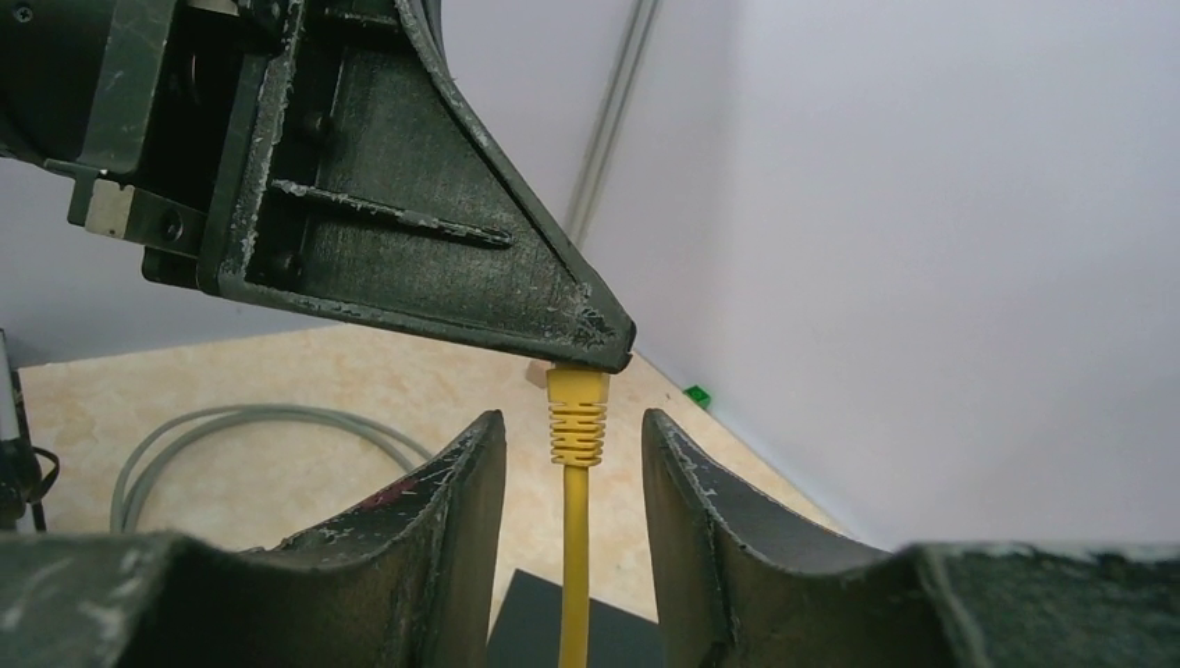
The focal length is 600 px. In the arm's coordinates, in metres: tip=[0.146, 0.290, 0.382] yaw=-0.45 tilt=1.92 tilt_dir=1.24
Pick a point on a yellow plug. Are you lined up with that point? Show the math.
Yellow plug: at (579, 386)
Going straight down, the gripper lands at: (574, 421)
Offset right in the image ≈ -0.002 m
Offset up in the image ≈ -0.004 m
Image right, in the arm's axes = (cos(yaw), sin(yaw)) = (cos(-0.45), sin(-0.45)) = (0.900, -0.435)
Image up, in the arm's axes = (-sin(yaw), cos(yaw)) = (0.435, 0.900)
Move = offset right · image right + offset up · image up = -0.002 · (0.900, -0.435) + (-0.004) · (0.435, 0.900) = (-0.004, -0.003) m
Target = tip + move = (0.146, 0.290) + (-0.004, -0.003) = (0.142, 0.287) m
Distance to move = √((-0.004)² + (-0.003)²) = 0.005 m
Lined up (within 0.02 m)? 0.005 < 0.02, so yes
